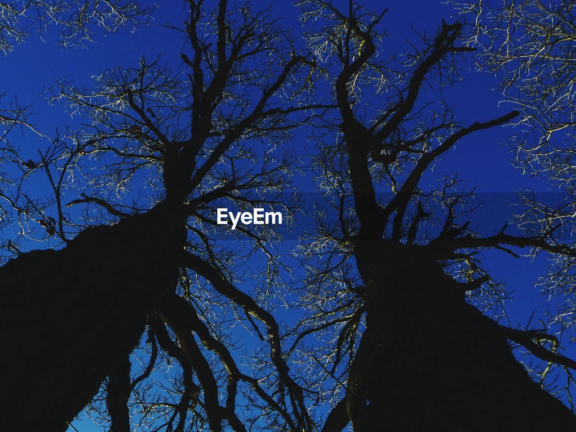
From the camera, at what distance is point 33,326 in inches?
95.7

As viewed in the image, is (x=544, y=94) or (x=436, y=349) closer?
(x=436, y=349)

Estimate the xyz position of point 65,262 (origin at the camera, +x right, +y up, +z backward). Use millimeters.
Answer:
(-1626, -340, -3021)

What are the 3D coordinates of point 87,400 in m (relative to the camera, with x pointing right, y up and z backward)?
(-1.35, -1.24, -2.79)

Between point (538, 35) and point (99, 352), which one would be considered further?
point (538, 35)

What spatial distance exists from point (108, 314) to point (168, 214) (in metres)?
1.51

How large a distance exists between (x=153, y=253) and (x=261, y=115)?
284 centimetres

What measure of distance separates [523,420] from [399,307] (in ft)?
4.41

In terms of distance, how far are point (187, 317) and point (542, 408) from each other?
3884 millimetres

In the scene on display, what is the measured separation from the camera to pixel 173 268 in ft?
12.5

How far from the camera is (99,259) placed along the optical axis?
10.4ft

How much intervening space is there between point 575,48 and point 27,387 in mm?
6470

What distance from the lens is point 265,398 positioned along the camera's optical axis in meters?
5.05

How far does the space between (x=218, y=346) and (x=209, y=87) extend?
3.52 m

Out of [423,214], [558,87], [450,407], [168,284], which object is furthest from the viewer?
[558,87]

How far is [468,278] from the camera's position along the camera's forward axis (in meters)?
6.13

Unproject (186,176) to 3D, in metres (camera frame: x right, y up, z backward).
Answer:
(-1.22, 0.47, -4.94)

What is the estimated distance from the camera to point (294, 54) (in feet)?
20.6

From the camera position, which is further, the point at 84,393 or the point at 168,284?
the point at 168,284

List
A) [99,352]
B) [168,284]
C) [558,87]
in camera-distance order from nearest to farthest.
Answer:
[99,352] → [168,284] → [558,87]

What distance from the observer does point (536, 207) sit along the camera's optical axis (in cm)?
595

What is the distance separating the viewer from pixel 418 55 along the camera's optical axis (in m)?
5.93

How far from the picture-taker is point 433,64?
5.67 m
